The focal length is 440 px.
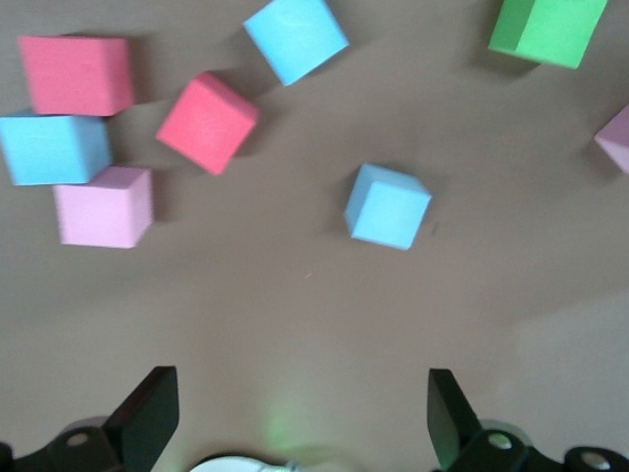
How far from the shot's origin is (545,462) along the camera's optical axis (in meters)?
0.104

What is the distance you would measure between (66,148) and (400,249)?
352 mm

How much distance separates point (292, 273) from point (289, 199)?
0.304ft

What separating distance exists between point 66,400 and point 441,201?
539mm

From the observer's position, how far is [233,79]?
420 mm

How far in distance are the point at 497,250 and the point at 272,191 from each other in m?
0.277

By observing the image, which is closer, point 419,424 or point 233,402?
point 233,402

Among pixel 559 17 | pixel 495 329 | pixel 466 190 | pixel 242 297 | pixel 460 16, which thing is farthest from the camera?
pixel 495 329

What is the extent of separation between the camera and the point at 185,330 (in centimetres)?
54.6

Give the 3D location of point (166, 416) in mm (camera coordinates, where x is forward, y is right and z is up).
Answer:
(146, -48, -59)

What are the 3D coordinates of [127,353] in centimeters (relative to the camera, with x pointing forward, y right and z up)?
(55.7, -23.2, -14.6)

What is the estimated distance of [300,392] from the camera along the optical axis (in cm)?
60.3

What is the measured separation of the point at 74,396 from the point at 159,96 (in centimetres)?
41.2

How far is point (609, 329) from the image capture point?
0.587 meters

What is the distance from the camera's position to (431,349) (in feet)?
1.913

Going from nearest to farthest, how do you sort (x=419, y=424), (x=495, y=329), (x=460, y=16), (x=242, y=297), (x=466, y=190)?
(x=460, y=16)
(x=466, y=190)
(x=242, y=297)
(x=495, y=329)
(x=419, y=424)

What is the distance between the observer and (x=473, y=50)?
1.377ft

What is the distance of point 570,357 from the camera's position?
606 mm

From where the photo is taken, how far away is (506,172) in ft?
1.566

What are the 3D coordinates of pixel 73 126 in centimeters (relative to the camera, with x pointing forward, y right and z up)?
(37.7, -20.4, 9.3)

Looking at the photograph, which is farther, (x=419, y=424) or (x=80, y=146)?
(x=419, y=424)

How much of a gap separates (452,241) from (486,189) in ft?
0.235

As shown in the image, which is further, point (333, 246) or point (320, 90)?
point (333, 246)
